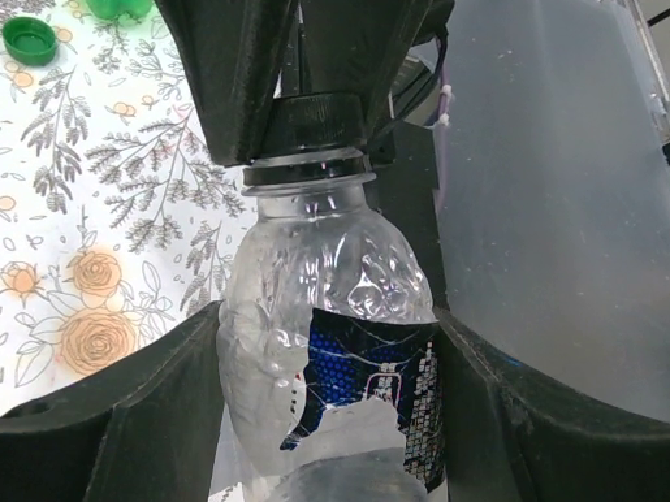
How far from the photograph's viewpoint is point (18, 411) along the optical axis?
0.247 feet

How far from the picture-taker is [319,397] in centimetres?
10.4

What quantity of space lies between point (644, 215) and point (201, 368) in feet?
2.019

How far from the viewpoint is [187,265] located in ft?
1.072

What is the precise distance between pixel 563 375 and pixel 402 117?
26.5 centimetres

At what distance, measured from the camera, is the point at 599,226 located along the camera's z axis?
0.537 metres

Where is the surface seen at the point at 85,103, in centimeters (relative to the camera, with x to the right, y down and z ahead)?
(-16.6, -9.8, 33.9)

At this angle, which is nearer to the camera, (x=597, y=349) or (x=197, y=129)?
(x=197, y=129)

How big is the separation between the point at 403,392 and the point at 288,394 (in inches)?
0.97

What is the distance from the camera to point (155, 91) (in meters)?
0.365

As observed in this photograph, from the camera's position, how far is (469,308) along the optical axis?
41.4cm

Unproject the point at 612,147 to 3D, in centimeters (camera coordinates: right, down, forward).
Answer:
(33.4, -12.5, 61.1)

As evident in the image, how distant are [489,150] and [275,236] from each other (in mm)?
436

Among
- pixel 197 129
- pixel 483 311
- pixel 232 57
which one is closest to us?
pixel 232 57

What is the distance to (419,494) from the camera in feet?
0.370

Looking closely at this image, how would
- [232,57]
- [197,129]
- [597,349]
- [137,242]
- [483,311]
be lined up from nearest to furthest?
[232,57] < [137,242] < [197,129] < [483,311] < [597,349]

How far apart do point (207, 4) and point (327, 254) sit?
55 millimetres

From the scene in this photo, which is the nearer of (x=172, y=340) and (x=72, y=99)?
(x=172, y=340)

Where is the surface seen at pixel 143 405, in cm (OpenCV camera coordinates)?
(-3.1, 2.5, 8.2)

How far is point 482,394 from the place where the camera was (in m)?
0.096

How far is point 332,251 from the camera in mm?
109

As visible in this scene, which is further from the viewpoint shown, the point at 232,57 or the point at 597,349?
the point at 597,349
